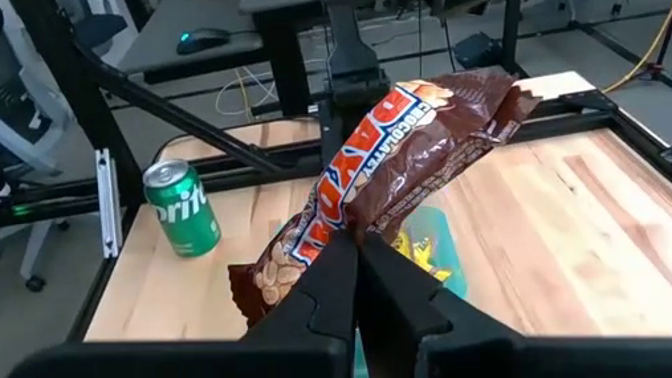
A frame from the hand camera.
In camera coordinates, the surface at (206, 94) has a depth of 296 cm.
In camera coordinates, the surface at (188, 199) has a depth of 50 cm.
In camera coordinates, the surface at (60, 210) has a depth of 67 cm.
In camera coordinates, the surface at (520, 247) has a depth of 50 cm.
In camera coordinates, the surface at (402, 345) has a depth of 7 cm.
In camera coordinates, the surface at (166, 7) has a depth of 135 cm.
